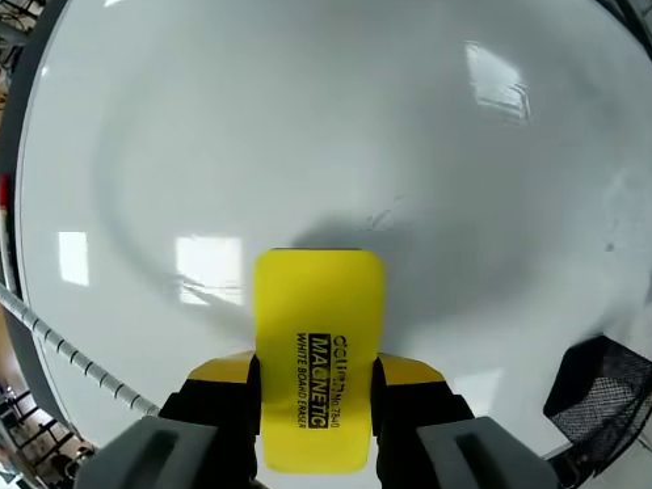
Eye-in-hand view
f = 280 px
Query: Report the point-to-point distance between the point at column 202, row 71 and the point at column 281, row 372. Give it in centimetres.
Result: 16.8cm
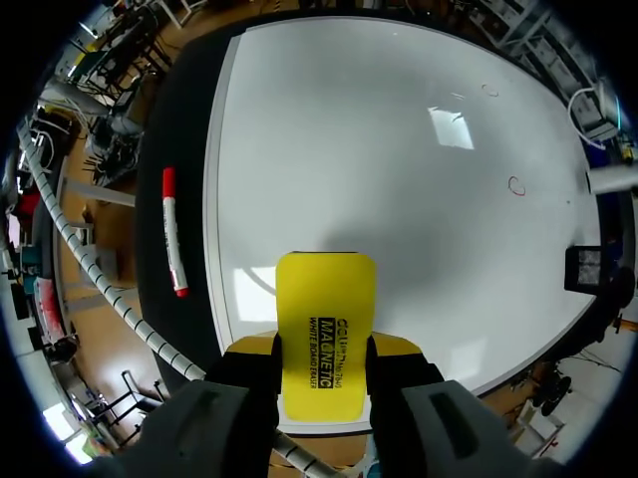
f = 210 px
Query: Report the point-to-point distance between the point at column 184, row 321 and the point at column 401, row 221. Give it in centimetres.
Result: 24.7cm
